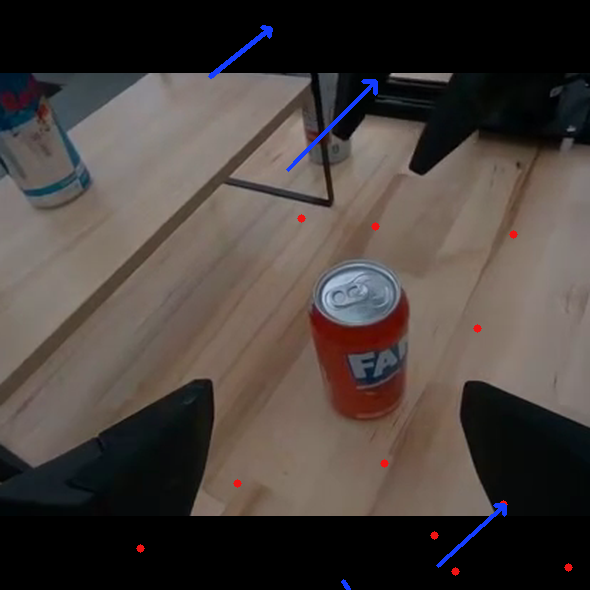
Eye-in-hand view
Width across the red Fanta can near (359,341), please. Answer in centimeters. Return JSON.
{"result_cm": 5.9}

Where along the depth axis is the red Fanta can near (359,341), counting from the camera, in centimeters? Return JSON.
{"result_cm": 28.0}

